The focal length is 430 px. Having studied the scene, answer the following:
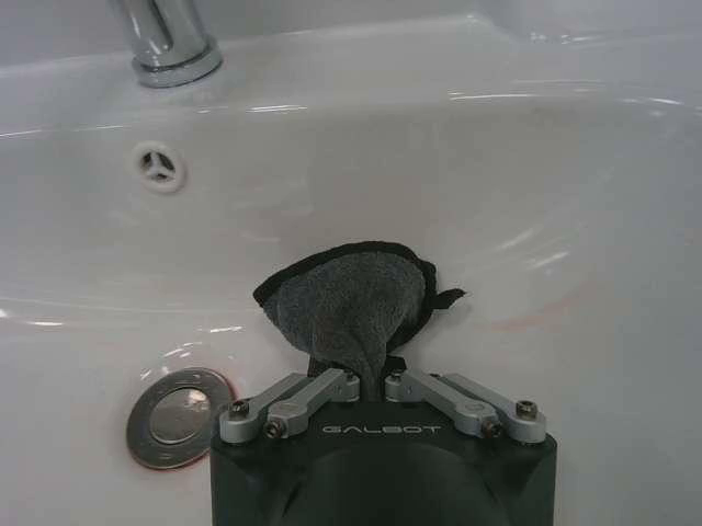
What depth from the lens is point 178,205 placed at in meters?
0.244

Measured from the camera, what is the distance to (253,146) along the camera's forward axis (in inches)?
8.81

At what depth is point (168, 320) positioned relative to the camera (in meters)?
0.275

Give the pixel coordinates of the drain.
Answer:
[178,418]

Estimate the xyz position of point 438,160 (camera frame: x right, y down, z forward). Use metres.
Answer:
(0.047, -0.053, 0.216)

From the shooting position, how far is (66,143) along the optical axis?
0.770ft

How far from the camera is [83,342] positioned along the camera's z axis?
0.275 m

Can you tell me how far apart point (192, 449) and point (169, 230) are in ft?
0.408

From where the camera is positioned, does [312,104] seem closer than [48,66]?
Yes

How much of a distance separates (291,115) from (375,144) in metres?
0.045

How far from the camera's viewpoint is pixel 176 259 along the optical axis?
26.5cm

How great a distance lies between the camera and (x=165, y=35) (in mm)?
227

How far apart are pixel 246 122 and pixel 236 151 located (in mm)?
16

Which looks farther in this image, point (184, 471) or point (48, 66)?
point (48, 66)

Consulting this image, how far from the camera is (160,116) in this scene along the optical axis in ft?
0.733

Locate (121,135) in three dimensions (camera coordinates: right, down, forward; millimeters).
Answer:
(-121, -71, 229)

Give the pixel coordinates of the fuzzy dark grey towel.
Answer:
[351,309]

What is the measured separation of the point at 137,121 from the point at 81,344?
0.150 m

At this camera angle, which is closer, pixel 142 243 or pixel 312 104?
pixel 312 104
